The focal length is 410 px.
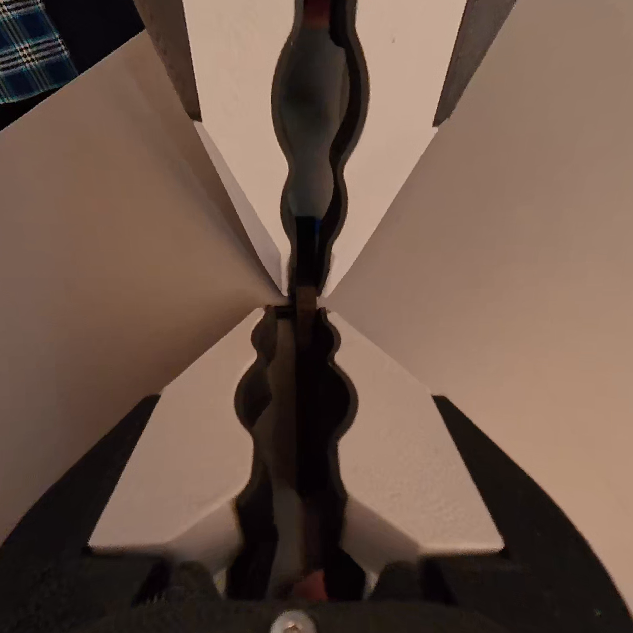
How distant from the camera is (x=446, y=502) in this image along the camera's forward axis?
0.068 metres

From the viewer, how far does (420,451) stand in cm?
7.9

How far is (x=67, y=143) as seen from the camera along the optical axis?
0.159 m

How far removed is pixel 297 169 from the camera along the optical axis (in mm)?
163

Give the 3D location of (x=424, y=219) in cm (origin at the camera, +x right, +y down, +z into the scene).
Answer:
(4.1, -3.6, 16.3)

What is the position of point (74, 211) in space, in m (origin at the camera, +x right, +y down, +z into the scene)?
(-0.093, -0.039, 0.156)

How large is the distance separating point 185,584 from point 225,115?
10.3 centimetres

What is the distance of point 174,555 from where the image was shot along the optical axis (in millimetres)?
59

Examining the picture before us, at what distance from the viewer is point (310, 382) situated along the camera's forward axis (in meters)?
0.150

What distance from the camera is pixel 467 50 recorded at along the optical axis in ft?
0.343

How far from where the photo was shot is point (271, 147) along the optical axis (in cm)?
11.3

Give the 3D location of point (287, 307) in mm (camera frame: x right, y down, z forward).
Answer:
(-11, -3, 155)

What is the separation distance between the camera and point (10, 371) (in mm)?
147
